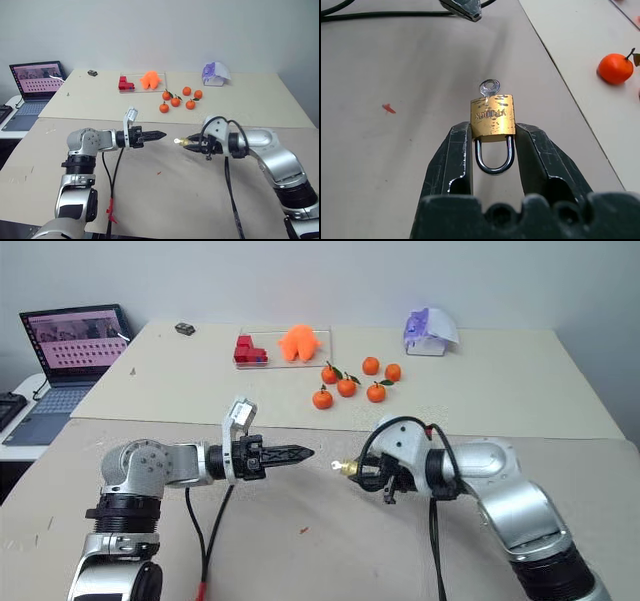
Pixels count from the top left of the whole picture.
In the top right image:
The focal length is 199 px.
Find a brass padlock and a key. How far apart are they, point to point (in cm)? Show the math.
Brass padlock: pixel (492, 115), depth ≈ 9.9 cm
Key: pixel (490, 87), depth ≈ 12.0 cm
Offset across the image ≈ 1.7 cm
Depth offset = 12.0 - 9.9 = 2.1 cm
Straight-line distance = √(offset across the image² + depth offset²) = √(1.7² + 2.1²) = 2.7 cm
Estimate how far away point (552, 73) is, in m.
0.24
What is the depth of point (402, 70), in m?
0.21
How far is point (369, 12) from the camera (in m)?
0.24
